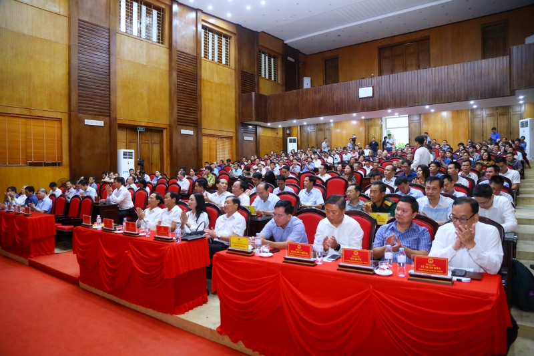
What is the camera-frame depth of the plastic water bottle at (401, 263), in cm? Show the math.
Edges: (401, 246), (401, 277)
True size across the view ~ 16.7 cm
Size in pixels = 277 - 246 = 31 px
Focal length ~ 330 px
Distance from the camera = focal length * true size / size in pixels = 330 * 16.7 / 31 = 177.8 cm
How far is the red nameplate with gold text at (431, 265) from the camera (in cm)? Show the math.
Edges: (413, 263), (448, 266)
True size across the view ~ 17.7 cm
Size in pixels = sqrt((448 - 413)**2 + (266 - 263)**2) = 35 px
Distance from the camera = focal length * true size / size in pixels = 330 * 17.7 / 35 = 166.9 cm
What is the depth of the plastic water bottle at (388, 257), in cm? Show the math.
Edges: (388, 244), (388, 269)
True size across the view ~ 14.6 cm
Size in pixels = 269 - 244 = 25 px
Distance from the camera = focal length * true size / size in pixels = 330 * 14.6 / 25 = 192.7 cm
